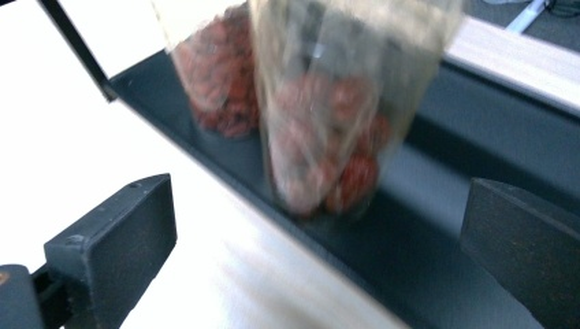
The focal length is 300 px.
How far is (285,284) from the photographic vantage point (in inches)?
6.28

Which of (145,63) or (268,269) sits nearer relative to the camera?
(268,269)

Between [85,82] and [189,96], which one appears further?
[85,82]

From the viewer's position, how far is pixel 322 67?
8.8cm

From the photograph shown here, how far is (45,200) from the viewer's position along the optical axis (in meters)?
0.19

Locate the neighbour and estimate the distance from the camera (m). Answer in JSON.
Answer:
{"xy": [219, 76], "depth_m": 0.159}

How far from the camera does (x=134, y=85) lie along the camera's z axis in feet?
0.75

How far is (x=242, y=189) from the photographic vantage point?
176mm

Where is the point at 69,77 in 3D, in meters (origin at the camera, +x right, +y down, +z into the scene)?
(-0.190, -0.075, 0.254)

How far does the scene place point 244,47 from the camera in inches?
5.90

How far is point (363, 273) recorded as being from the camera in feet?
0.49

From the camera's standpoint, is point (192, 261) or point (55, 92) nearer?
point (192, 261)

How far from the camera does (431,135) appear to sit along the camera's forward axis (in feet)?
0.66

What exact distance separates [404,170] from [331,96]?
0.11 metres

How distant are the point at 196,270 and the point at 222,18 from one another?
0.13 m

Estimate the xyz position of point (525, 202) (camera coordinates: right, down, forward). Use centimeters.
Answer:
(5.7, 0.9, 7.1)

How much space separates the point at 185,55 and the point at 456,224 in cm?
17.2

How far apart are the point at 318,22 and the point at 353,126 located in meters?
0.04
